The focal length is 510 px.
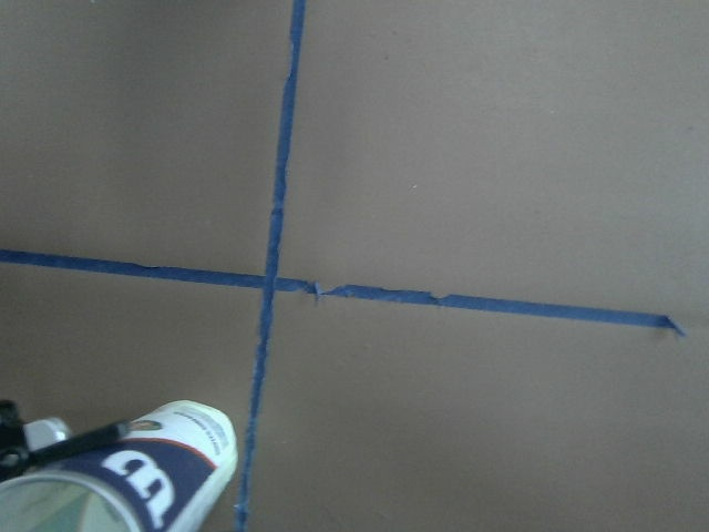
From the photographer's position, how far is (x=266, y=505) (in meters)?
0.39

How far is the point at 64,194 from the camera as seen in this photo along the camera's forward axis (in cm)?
40.8

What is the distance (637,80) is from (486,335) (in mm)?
234

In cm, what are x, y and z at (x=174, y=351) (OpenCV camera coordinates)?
(-14.1, 6.8, 39.8)

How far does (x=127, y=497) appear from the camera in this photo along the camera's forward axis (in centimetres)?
23.5

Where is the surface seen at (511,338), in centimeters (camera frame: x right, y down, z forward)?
(11.9, 5.7, 39.2)

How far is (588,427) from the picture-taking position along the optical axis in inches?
15.22

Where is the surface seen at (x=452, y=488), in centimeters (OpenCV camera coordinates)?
(7.3, 16.9, 38.6)

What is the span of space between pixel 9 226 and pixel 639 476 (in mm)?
525

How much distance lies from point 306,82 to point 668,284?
322mm

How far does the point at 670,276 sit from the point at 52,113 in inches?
19.84

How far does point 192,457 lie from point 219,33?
12.61 inches

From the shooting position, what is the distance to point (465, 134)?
1.322 feet

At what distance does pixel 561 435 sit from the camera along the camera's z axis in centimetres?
38.7

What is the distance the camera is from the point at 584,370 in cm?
38.9

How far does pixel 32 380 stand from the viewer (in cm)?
39.9

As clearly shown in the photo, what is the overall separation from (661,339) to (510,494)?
16.5 cm

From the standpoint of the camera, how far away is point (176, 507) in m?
0.26
